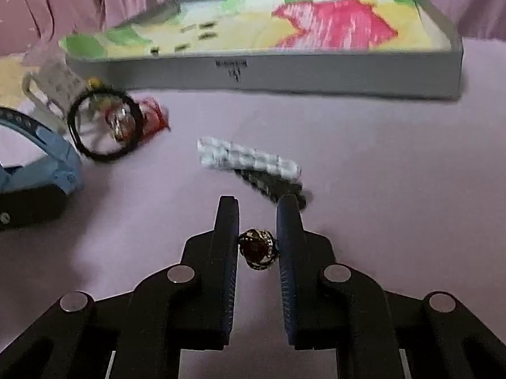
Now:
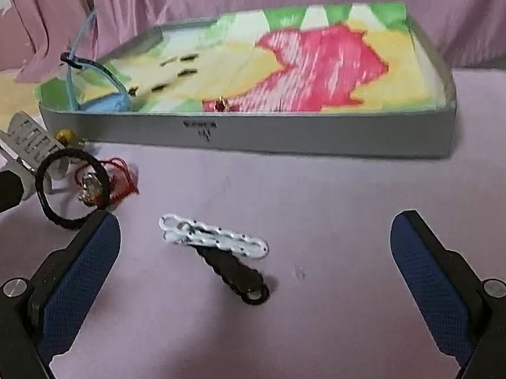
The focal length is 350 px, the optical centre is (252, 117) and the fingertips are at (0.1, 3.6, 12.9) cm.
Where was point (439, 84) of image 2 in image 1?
[445, 40]
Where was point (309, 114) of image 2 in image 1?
[334, 52]
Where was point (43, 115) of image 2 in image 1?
[70, 67]
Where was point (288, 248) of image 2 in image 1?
[319, 169]
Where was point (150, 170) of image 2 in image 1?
[180, 110]
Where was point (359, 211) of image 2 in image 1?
[382, 138]
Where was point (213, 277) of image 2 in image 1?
[252, 191]
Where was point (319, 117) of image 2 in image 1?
[343, 55]
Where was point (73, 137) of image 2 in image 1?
[101, 85]
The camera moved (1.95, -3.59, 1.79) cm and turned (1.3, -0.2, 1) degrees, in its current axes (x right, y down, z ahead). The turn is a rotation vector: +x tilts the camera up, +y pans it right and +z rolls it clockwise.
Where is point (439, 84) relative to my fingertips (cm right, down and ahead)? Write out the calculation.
In image 1: (445, 40)
Lens distortion: too large to triangulate
Estimated depth ≈ 24.2 cm
Right of the camera ≈ 14.5 cm
Down from the camera ≈ -2.6 cm
Offset = (right, down, depth) - fingertips = (14.5, -2.6, 24.2) - (0.1, 3.6, 12.9) = (14.4, -6.2, 11.3) cm
If I closed now, would that point be between the fingertips? no
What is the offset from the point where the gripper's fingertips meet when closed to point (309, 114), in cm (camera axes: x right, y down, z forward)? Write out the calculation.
In image 1: (334, 52)
Lens distortion: small
With the camera's turn undone = (334, 52) rotated by (-1.3, 0.2, -1) degrees = (334, 59)
Disparity in y = 59 - 114 = -55 px
Pixels from centre = 59 - 117 = -58 px
Depth = (focal length * move down - pixels from centre * move ahead) / disparity = (350 * (-3.59) - (-58) * 1.79) / (-55) = (-1256.5 - (-103.82)) / (-55) = -1152.68 / (-55) = 21.0 cm
Right of the camera = (x - centre x) * depth / focal length = (309 - 252) * 21.0 / 350 = 3.4 cm
Down from the camera = (y - centre y) * depth / focal length = (114 - 117) * 21.0 / 350 = -0.2 cm
Offset = (right, down, depth) - fingertips = (3.4, -0.2, 21.0) - (0.1, 3.6, 12.9) = (3.3, -3.8, 8.1) cm
If I closed now, would that point be between the fingertips? no
